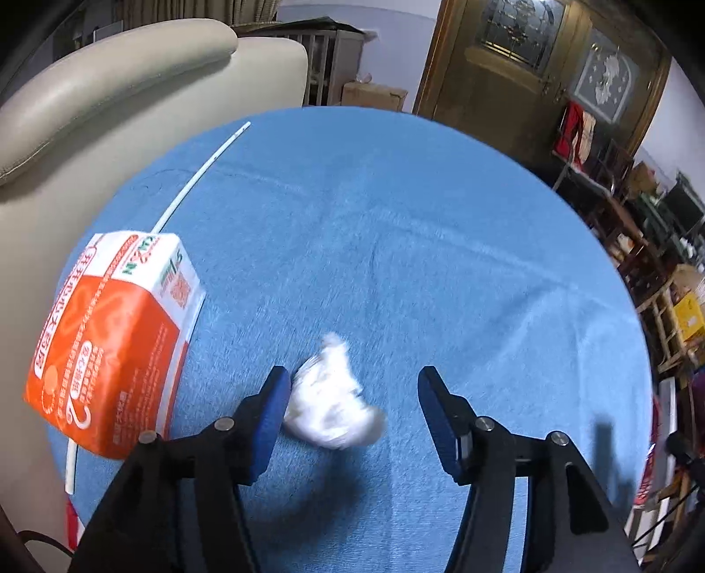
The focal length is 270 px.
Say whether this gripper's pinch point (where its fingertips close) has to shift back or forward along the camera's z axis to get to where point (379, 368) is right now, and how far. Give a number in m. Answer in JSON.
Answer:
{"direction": "forward", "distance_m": 0.040}

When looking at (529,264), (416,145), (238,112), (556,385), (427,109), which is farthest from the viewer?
(427,109)

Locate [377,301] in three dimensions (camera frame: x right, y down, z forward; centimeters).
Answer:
(1.9, 0.0, 19.9)

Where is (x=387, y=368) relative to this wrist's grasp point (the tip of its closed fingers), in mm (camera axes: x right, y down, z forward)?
(24, 9, 41)

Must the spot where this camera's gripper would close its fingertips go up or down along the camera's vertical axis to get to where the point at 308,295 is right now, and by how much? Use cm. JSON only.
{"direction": "up", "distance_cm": 3.9}

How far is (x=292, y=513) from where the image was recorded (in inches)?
4.48

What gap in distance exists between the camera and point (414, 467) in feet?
0.452

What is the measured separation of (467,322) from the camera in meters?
0.200

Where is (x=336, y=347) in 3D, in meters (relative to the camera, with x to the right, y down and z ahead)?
(-0.009, 0.028, 0.160)

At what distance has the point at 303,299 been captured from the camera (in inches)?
7.53

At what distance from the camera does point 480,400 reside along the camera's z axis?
166 millimetres

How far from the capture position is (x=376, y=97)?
161.0 centimetres

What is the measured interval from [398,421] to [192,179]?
1.066ft

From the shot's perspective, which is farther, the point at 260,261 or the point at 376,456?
the point at 260,261

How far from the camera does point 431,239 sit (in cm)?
24.8

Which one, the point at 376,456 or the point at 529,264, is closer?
the point at 376,456

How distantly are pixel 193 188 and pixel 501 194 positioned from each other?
417 mm

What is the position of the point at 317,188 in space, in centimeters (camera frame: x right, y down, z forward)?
(-3.6, -11.9, 26.7)

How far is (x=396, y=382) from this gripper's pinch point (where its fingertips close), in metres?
0.050

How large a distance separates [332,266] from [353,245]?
0.030 metres

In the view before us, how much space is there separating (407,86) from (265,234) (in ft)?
8.206

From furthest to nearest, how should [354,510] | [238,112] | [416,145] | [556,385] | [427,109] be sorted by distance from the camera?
[427,109] > [238,112] > [416,145] > [556,385] > [354,510]

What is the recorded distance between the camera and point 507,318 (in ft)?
0.686

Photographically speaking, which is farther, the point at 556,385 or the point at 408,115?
the point at 408,115

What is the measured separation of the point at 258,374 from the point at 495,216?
1.051 feet

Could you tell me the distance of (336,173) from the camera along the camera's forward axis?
0.292 m

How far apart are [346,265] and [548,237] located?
1.004 ft
